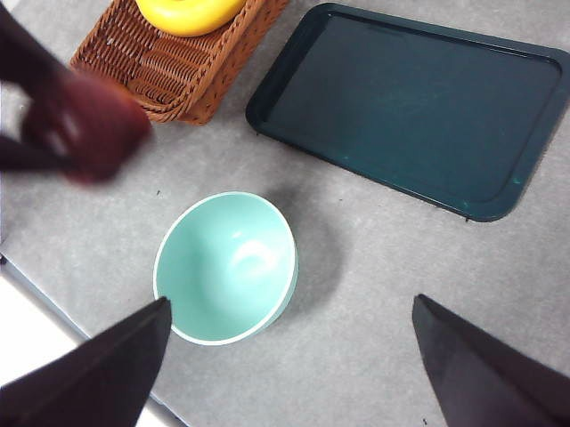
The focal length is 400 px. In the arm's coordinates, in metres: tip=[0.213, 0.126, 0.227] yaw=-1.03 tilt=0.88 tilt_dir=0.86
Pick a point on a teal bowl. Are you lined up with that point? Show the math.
Teal bowl: pixel (226, 269)
Where the gripper would land if lowered straight down: (390, 367)
Gap right in the picture ≈ -0.137 m
Gap up in the picture ≈ 0.085 m
Picture right, in the arm's axes = (cos(yaw), sin(yaw)) = (cos(-1.03), sin(-1.03)) = (0.515, -0.857)
Picture up, in the arm's axes = (-sin(yaw), cos(yaw)) = (0.857, 0.515)
Move = gap right × picture right + gap up × picture up = -0.137 × (0.515, -0.857) + 0.085 × (0.857, 0.515) = (0.002, 0.161) m
Goal = tip + move = (0.213, 0.126) + (0.002, 0.161) = (0.215, 0.287) m
Length of the move = √(0.002² + 0.161²) = 0.161 m
Lined up (within 0.02 m)? 0.161 ≥ 0.02, so no
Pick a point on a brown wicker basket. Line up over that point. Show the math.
Brown wicker basket: pixel (179, 77)
Where the gripper would land if lowered straight down: (390, 367)
Gap right in the picture ≈ -0.206 m
Gap up in the picture ≈ 0.316 m
Picture right, in the arm's axes = (cos(yaw), sin(yaw)) = (cos(-1.03), sin(-1.03)) = (0.515, -0.857)
Picture up, in the arm's axes = (-sin(yaw), cos(yaw)) = (0.857, 0.515)
Move = gap right × picture right + gap up × picture up = -0.206 × (0.515, -0.857) + 0.316 × (0.857, 0.515) = (0.165, 0.339) m
Goal = tip + move = (0.213, 0.126) + (0.165, 0.339) = (0.378, 0.465) m
Length of the move = √(0.165² + 0.339²) = 0.377 m
Lined up already (within 0.02 m)? 0.377 ≥ 0.02, so no
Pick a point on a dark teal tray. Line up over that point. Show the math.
Dark teal tray: pixel (440, 113)
Where the gripper would land if lowered straight down: (390, 367)
Gap right in the picture ≈ 0.064 m
Gap up in the picture ≈ 0.204 m
Picture right, in the arm's axes = (cos(yaw), sin(yaw)) = (cos(-1.03), sin(-1.03)) = (0.515, -0.857)
Picture up, in the arm's axes = (-sin(yaw), cos(yaw)) = (0.857, 0.515)
Move = gap right × picture right + gap up × picture up = 0.064 × (0.515, -0.857) + 0.204 × (0.857, 0.515) = (0.208, 0.050) m
Goal = tip + move = (0.213, 0.126) + (0.208, 0.050) = (0.421, 0.176) m
Length of the move = √(0.208² + 0.050²) = 0.214 m
Lined up already (within 0.02 m)? 0.214 ≥ 0.02, so no
